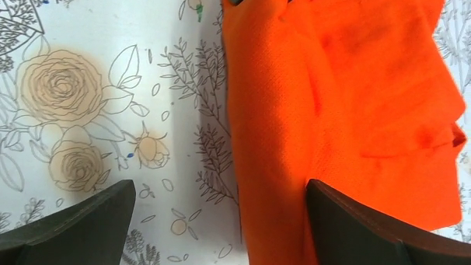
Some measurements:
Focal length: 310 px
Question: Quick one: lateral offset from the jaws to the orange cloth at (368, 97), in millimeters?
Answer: right by 99mm

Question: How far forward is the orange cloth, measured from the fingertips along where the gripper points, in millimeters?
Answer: 77mm

